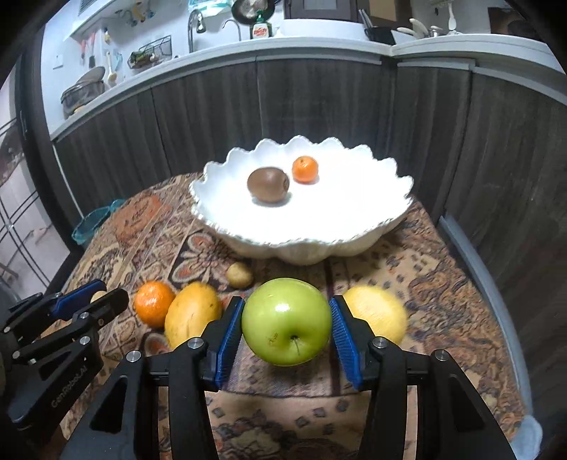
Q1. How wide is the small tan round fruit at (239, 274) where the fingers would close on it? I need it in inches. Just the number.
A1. 1.0

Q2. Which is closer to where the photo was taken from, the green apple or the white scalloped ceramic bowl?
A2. green apple

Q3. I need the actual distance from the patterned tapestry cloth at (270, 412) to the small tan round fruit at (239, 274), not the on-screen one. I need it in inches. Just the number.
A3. 5.2

